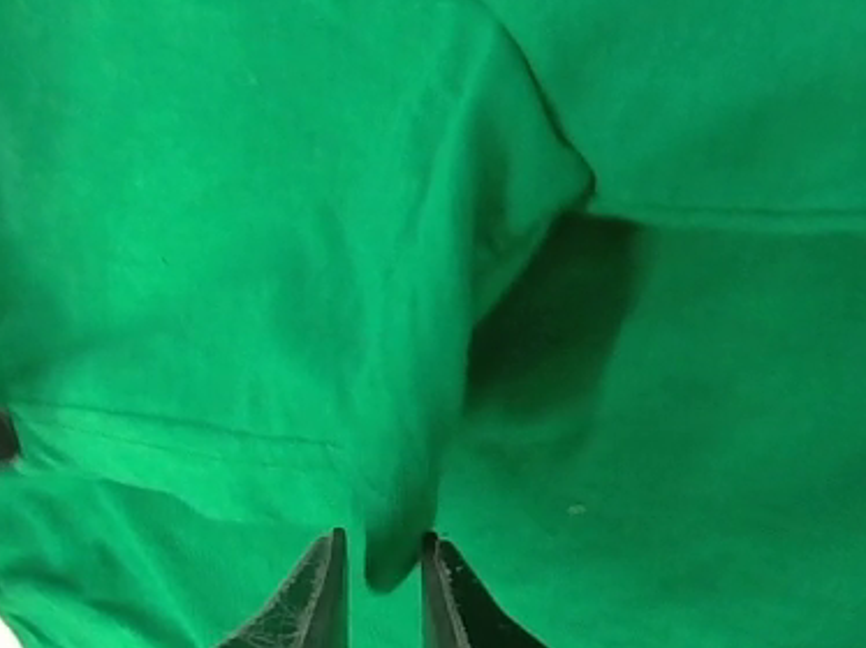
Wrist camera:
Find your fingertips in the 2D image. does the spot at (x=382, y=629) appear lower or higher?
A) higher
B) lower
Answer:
B)
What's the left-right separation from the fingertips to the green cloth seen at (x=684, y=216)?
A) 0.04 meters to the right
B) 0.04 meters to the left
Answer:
A)
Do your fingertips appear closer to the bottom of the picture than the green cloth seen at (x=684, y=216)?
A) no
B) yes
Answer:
B)
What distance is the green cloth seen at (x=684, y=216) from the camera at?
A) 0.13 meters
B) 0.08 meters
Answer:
A)
